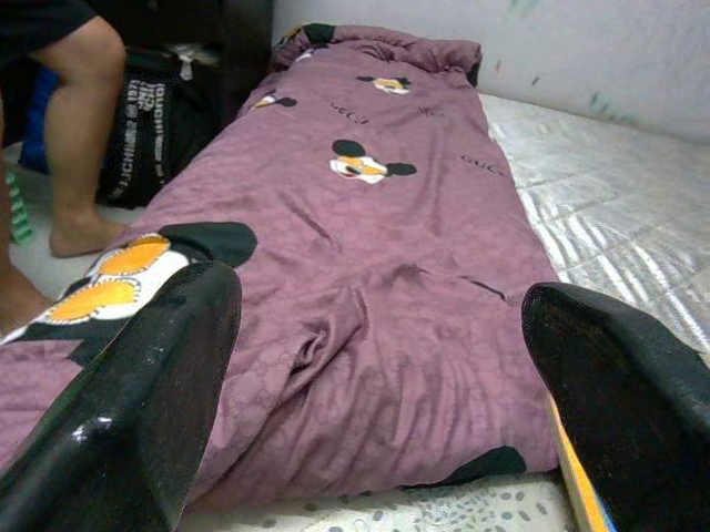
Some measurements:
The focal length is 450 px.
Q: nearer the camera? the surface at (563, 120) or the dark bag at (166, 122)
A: The dark bag at (166, 122).
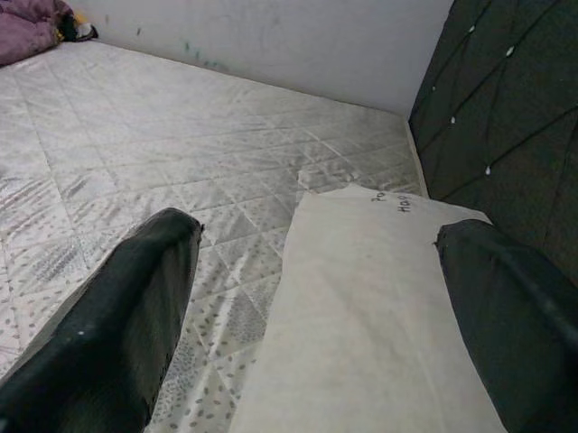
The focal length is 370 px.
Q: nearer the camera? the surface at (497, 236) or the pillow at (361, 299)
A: The surface at (497, 236).
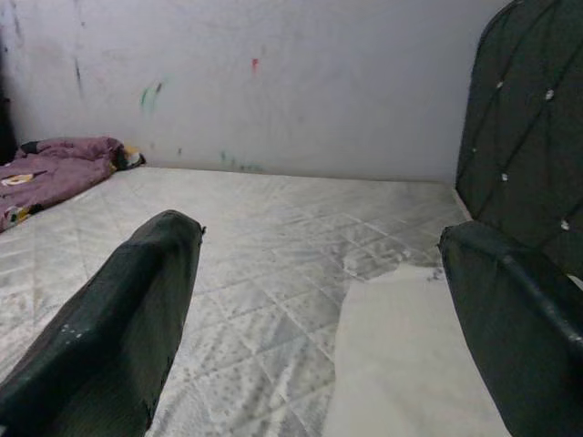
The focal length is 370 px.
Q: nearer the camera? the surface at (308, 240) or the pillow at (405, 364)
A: The pillow at (405, 364).
